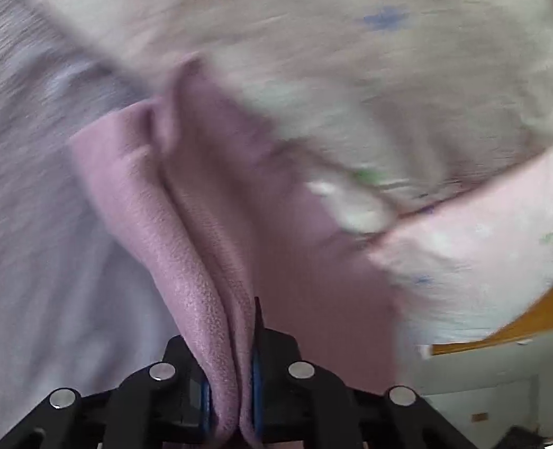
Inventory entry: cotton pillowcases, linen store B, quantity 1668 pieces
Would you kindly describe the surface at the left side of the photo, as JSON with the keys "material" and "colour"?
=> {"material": "fabric", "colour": "grey"}
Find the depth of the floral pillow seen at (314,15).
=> About 0.141 metres
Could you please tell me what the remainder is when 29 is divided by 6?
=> The remainder is 5 when 29 is divided by 6.
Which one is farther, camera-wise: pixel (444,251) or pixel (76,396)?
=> Pixel (444,251)
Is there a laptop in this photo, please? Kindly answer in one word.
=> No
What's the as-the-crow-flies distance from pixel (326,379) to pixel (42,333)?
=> About 0.103 metres
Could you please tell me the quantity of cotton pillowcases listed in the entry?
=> 1668 pieces
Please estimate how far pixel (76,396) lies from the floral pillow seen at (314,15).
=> About 0.183 metres
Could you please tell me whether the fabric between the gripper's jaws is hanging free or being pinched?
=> Being pinched
